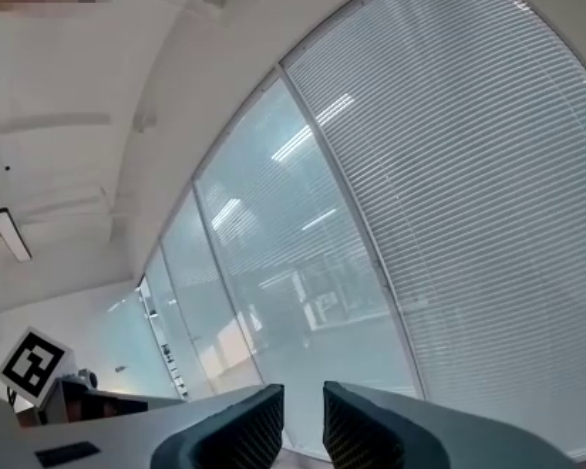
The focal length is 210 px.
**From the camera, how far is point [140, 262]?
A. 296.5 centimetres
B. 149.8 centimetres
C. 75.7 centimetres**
A.

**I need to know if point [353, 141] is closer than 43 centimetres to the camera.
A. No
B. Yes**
A.

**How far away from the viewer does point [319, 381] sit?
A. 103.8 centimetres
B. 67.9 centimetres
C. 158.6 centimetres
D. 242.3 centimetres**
A.

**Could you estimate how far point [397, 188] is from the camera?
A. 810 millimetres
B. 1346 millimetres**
A.

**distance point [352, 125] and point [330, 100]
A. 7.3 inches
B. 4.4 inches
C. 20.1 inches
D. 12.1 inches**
A.

